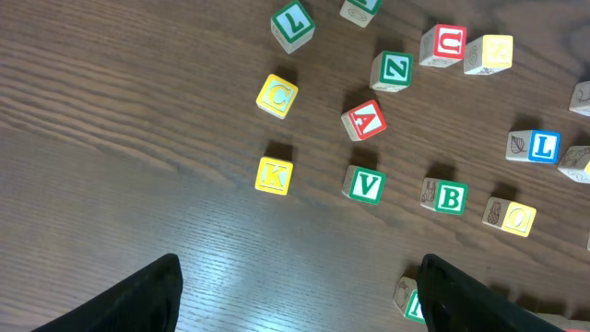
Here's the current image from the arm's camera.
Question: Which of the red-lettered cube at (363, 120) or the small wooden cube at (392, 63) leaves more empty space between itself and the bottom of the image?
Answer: the small wooden cube

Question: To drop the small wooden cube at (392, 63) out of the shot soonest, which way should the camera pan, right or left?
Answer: left

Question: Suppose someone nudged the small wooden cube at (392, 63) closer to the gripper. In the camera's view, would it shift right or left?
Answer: left

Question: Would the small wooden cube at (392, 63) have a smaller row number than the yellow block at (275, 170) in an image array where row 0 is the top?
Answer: yes

